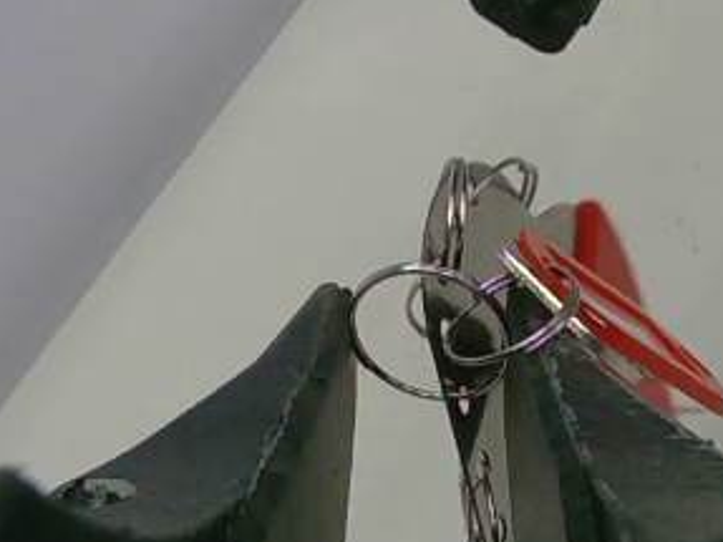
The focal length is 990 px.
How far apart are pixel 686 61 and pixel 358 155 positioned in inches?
8.00

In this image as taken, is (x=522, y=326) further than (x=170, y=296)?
No

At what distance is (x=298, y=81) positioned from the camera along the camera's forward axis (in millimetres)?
682

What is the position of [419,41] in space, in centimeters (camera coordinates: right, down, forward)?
(3.7, -14.4, 60.9)

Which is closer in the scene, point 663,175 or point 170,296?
point 663,175

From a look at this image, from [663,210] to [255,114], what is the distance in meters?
0.365

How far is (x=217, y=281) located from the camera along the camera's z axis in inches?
23.33

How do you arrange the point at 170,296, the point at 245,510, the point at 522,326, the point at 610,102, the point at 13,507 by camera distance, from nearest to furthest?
the point at 13,507
the point at 245,510
the point at 522,326
the point at 610,102
the point at 170,296

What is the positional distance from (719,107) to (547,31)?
1.098 ft

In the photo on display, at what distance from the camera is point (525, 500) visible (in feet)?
0.386

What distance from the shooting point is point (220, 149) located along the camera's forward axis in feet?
2.286

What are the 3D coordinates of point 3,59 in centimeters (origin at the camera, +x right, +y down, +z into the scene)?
(-23.6, -14.1, 66.1)

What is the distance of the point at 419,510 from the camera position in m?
0.394

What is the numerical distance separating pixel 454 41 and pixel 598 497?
21.03 inches

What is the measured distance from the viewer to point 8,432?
0.643 metres

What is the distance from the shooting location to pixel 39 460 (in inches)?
23.61

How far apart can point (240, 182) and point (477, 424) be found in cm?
51.6

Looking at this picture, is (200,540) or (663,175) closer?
(200,540)

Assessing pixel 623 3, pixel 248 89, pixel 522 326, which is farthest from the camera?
pixel 248 89

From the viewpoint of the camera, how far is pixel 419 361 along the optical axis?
1.449 feet

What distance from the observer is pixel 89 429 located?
584 mm

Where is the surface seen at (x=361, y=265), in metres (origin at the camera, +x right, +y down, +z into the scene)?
(0.001, -0.003, 0.510)

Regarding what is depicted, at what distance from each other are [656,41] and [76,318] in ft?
1.372
